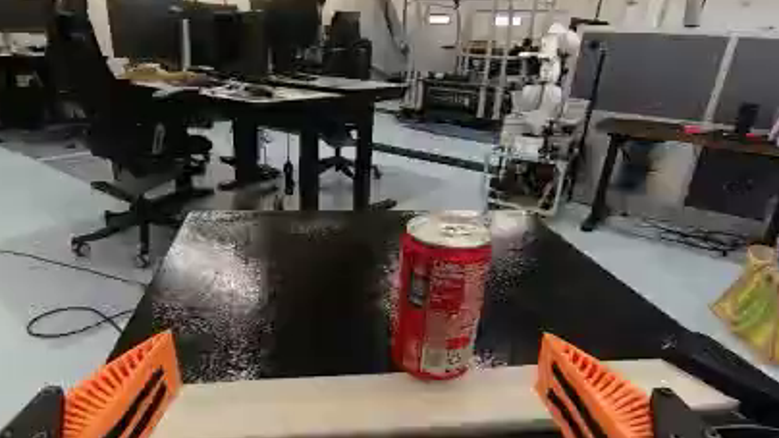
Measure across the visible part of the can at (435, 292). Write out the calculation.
Physical size ≈ 5.5 cm
Endpoints: (396, 288), (482, 299)
Size in the image = √((482 - 396)² + (299 - 288)²) = 87 px
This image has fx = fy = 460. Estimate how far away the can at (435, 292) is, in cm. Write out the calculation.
Depth = focal length × physical size / size in the image = 460 × 5.5 / 87 = 29.1 cm
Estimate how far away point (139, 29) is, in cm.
260.7
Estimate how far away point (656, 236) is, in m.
2.95
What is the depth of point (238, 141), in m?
3.46
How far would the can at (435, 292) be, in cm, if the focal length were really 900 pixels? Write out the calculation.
Depth = focal length × physical size / size in the image = 900 × 5.5 / 87 = 56.9 cm
